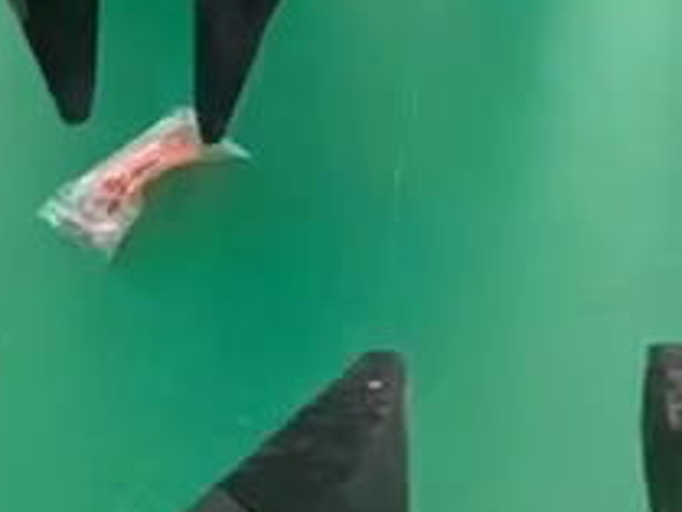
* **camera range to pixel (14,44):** 47.0 cm
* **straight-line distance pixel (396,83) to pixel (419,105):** 1.6 cm
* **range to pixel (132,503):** 34.2 cm
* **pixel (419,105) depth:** 42.7 cm
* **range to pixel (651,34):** 43.8 cm
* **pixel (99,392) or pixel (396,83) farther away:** Pixel (396,83)
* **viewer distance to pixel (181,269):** 39.3 cm
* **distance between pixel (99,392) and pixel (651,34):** 26.2 cm
